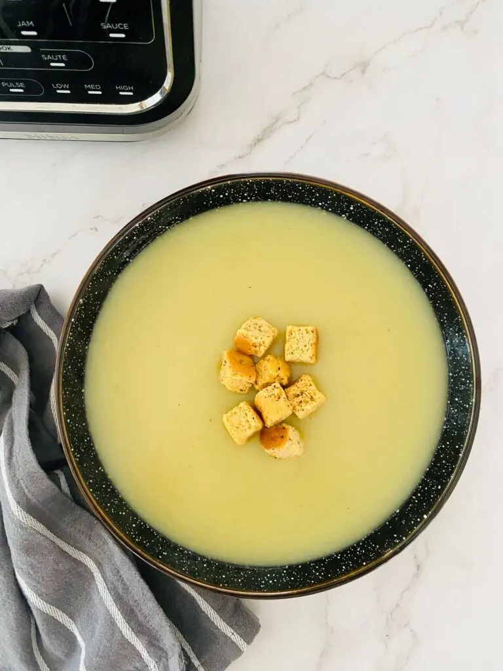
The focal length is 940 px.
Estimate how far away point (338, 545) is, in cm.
38.6
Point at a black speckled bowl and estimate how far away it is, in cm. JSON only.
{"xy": [409, 509], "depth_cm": 38.3}
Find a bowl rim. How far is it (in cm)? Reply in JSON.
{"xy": [433, 262], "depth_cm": 37.4}
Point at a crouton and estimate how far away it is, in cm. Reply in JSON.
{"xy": [273, 404], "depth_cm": 37.6}
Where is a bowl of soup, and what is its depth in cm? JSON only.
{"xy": [184, 398], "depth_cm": 38.3}
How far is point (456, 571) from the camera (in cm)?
42.9
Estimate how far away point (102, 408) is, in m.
0.383
